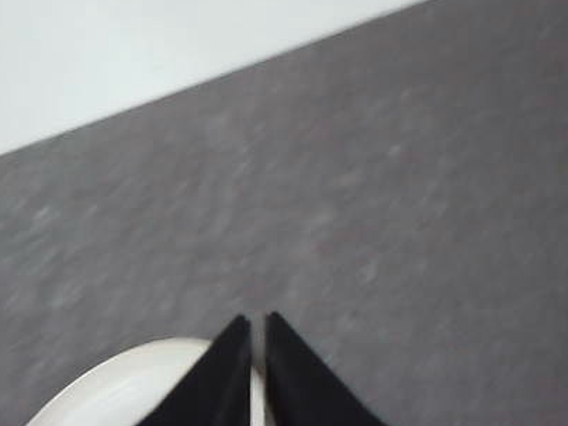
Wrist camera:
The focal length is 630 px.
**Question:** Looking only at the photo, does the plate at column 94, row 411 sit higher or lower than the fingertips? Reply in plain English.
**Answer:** The plate at column 94, row 411 is lower in the photo.

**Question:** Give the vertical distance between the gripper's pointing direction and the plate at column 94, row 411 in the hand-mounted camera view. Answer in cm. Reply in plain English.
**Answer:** Approximately 22.6 cm down.

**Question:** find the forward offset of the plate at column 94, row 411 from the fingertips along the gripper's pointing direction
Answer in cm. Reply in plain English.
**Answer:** About 24.0 cm along the axis.

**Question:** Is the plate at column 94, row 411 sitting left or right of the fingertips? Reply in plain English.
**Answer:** Left, no doubt.

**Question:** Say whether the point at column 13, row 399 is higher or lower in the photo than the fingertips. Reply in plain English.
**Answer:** The point at column 13, row 399 is lower in the photo.

